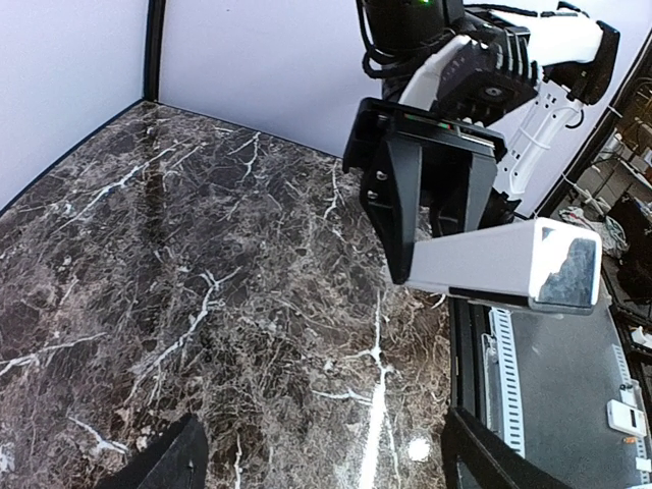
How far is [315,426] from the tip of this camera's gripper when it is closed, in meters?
0.28

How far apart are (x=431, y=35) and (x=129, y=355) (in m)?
0.41

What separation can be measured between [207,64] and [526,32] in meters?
0.74

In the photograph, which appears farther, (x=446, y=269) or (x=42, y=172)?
(x=42, y=172)

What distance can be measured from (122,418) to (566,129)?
3.011 ft

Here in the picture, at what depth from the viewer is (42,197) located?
0.43 metres

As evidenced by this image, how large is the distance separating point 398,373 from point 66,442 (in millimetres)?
388

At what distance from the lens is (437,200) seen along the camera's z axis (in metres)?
0.23

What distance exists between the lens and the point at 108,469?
245 mm

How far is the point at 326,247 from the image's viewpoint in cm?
52.6

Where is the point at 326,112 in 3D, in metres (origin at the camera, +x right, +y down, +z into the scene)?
(0.019, -0.288, 0.720)

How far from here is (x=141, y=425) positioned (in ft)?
0.94

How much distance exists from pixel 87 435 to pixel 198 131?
572mm

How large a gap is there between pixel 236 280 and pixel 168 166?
0.863 feet

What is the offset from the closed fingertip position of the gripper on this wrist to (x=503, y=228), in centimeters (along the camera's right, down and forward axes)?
(5.4, -5.9, 0.3)

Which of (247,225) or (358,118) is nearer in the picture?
(358,118)

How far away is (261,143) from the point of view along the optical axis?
0.68 m

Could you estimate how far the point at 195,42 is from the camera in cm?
66.4

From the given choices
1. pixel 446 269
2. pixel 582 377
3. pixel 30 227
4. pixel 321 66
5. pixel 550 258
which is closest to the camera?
pixel 550 258

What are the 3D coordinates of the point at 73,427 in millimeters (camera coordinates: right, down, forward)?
(-244, 181, 258)

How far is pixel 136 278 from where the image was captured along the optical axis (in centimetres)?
39.7

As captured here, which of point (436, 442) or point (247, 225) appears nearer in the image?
point (436, 442)

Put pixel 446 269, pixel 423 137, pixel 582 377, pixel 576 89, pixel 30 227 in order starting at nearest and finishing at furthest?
pixel 446 269 → pixel 423 137 → pixel 576 89 → pixel 30 227 → pixel 582 377

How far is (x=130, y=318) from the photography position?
361 millimetres

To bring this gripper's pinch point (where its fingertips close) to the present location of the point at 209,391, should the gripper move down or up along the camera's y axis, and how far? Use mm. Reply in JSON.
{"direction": "down", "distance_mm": 99}

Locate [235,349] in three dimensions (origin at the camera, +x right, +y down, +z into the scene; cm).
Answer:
(-9.2, 11.7, 37.6)

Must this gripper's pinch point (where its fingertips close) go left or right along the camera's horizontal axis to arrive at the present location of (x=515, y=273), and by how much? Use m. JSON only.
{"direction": "right", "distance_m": 0.052}
